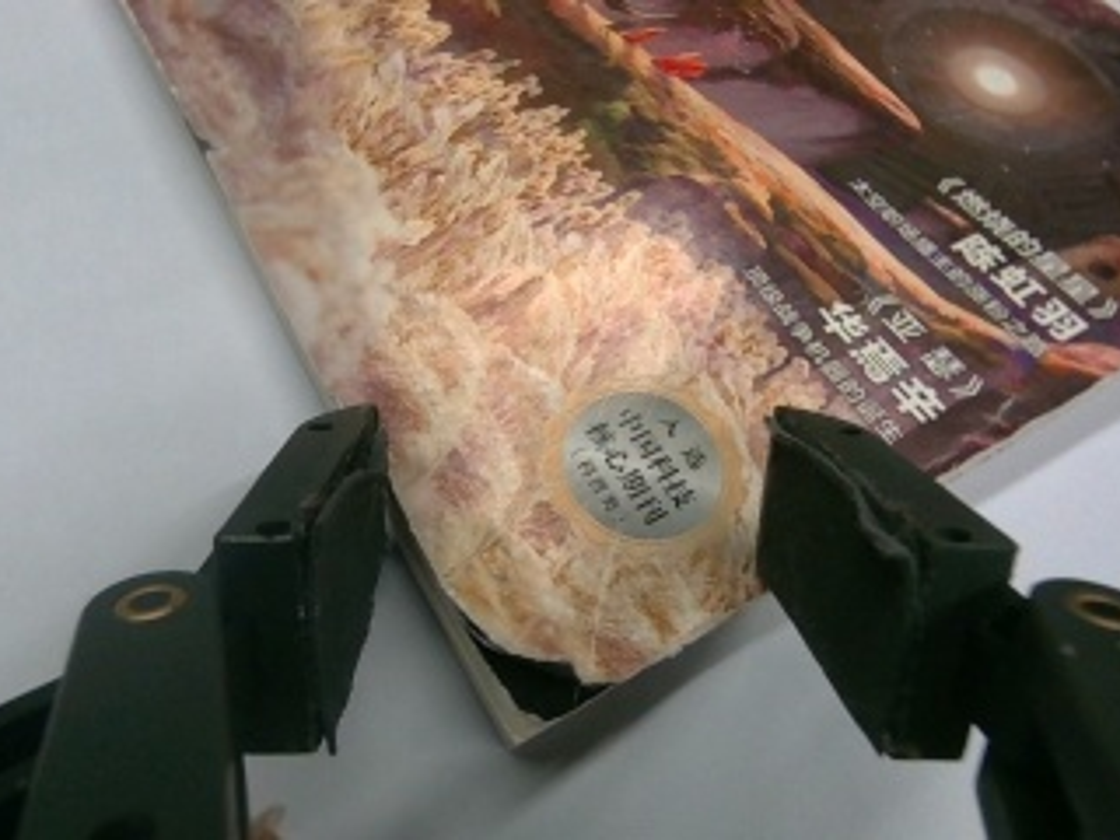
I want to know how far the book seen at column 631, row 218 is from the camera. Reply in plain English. The estimated depth of the book seen at column 631, row 218 from the camera is 12.6 centimeters.
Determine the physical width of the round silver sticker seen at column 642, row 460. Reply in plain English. The estimated width of the round silver sticker seen at column 642, row 460 is 2.0 centimeters.
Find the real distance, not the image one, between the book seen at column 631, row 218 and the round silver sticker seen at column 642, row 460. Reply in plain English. Going straight from the book seen at column 631, row 218 to the round silver sticker seen at column 642, row 460 covers 4.7 centimeters.
